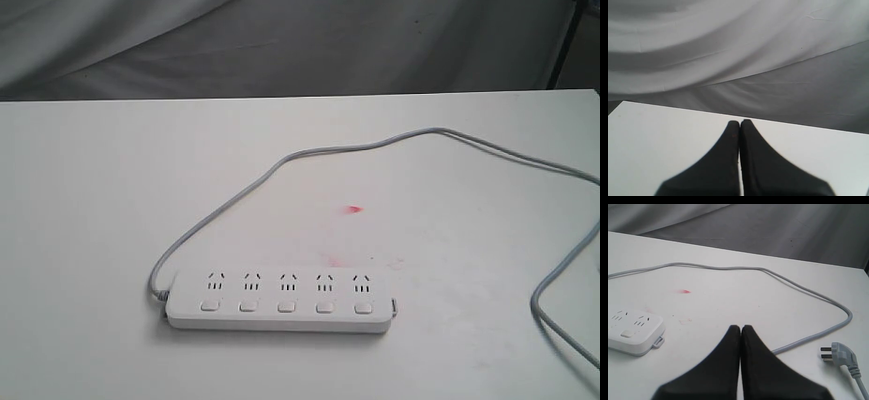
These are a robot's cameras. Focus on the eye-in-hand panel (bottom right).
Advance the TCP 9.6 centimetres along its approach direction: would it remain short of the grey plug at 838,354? Yes
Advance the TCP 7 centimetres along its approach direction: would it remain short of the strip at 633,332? Yes
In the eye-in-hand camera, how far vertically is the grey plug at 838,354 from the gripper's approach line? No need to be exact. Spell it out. Eleven centimetres down
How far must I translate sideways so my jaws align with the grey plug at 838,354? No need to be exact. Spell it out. Fifteen centimetres to the right
